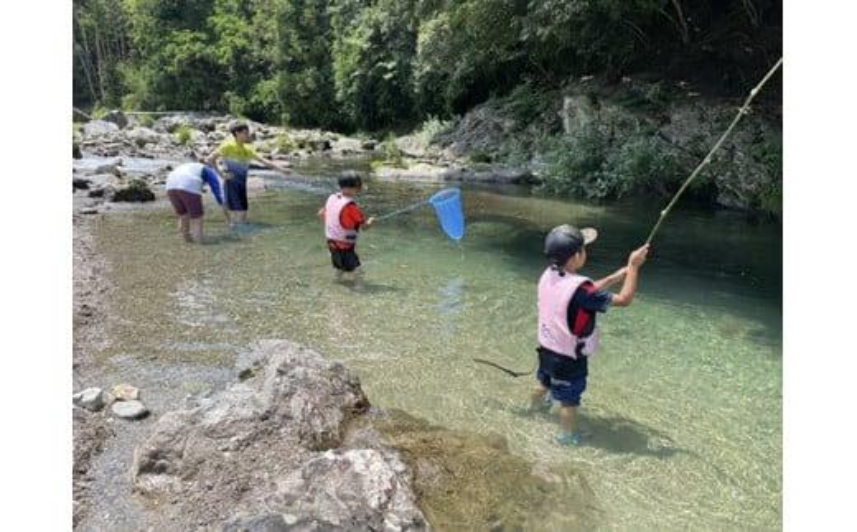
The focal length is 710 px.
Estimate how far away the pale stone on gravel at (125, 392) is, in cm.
533.6
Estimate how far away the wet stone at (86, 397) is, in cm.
514.1
